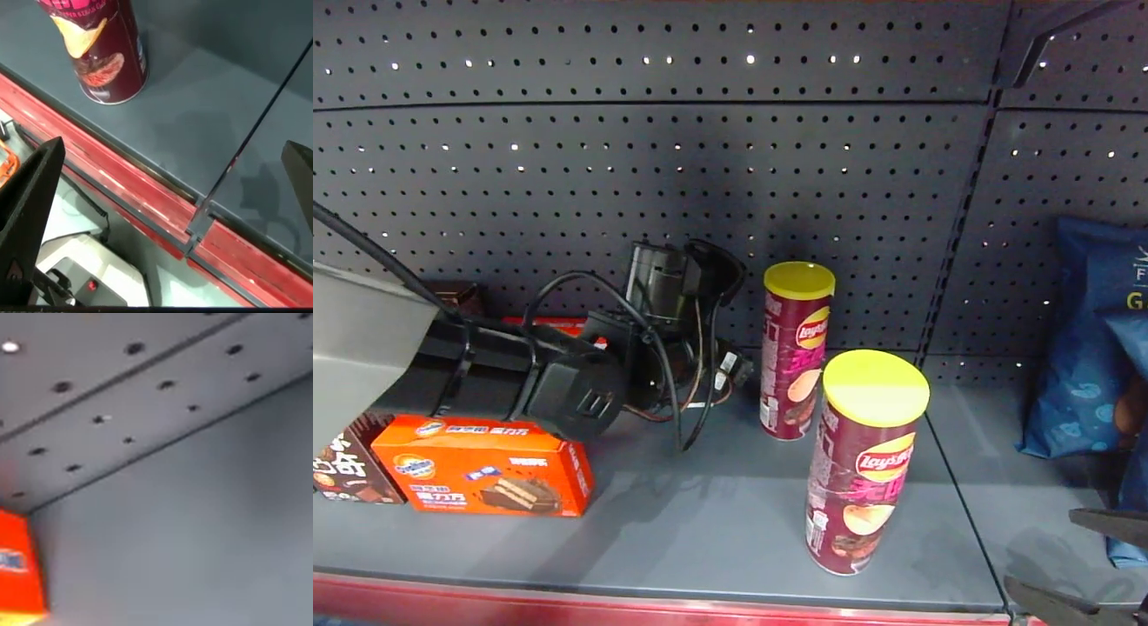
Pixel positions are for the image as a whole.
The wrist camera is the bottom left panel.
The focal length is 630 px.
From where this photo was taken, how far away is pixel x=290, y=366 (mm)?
220 mm

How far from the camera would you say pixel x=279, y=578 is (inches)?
8.6 in

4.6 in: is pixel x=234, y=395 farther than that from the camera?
yes

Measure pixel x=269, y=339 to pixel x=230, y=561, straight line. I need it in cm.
7.9 cm

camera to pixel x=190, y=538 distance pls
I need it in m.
0.234 m

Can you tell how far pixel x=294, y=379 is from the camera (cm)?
23.1 cm

